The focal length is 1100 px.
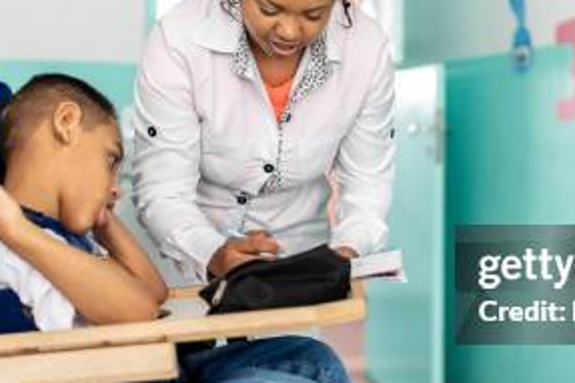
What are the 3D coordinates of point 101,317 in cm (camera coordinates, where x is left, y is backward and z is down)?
(25, -148, 17)

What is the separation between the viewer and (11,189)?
5.25ft

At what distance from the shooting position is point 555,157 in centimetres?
335

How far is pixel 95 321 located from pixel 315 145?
26.9 inches

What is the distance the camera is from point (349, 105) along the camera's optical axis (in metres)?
2.06

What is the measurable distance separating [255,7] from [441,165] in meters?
2.03

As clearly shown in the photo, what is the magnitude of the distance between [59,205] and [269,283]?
1.15 feet

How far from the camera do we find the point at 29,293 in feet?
4.83

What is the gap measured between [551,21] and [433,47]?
39.7 inches

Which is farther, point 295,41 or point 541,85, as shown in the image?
point 541,85

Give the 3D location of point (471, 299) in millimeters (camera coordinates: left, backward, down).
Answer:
(-668, -3962, 391)

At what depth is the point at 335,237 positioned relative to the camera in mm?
2036

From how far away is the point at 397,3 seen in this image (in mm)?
4703

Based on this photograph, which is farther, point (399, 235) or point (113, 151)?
point (399, 235)

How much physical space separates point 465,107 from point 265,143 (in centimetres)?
212

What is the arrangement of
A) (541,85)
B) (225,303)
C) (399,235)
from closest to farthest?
1. (225,303)
2. (541,85)
3. (399,235)

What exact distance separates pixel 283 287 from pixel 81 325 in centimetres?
30

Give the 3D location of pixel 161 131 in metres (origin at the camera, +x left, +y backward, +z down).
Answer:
(0.23, -1.98, -0.11)

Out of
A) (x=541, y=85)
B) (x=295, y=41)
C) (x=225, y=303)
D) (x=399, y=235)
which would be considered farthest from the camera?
(x=399, y=235)

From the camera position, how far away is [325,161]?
2.10 m

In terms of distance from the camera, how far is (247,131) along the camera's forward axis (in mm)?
2012

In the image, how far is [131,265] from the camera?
174 centimetres

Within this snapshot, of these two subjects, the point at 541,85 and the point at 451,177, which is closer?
the point at 541,85
